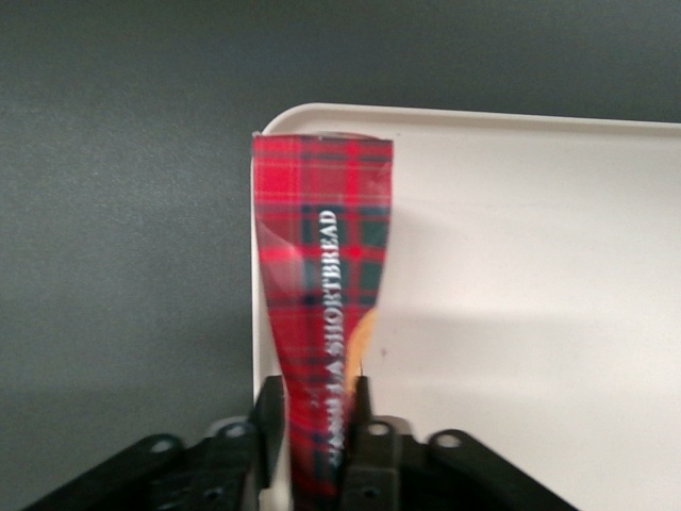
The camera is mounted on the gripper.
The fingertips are 53 millimeters off the table.
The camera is 217 millimeters above the table.
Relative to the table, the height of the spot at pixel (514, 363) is 0 millimeters.
